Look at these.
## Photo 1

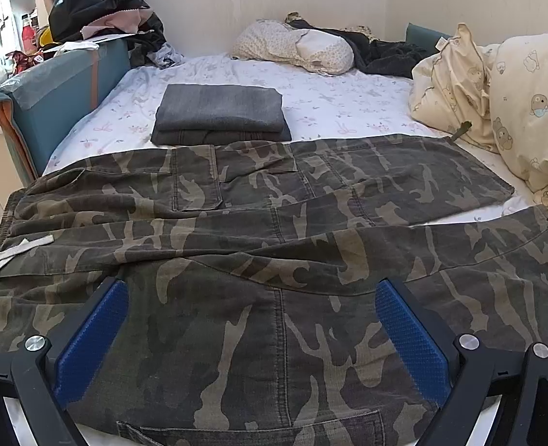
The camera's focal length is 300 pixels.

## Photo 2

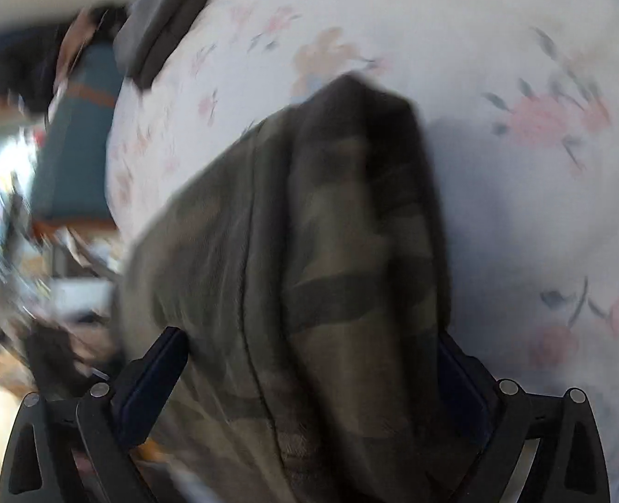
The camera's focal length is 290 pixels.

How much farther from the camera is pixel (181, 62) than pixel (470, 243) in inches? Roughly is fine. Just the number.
6
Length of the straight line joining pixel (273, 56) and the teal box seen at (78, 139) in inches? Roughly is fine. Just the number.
25
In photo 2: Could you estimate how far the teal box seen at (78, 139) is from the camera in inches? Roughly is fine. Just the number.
19
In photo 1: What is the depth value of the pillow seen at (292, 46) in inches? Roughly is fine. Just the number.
42
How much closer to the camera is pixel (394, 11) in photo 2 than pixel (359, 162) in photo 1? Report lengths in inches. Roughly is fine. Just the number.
18
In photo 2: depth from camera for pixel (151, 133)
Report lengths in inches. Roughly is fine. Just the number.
11
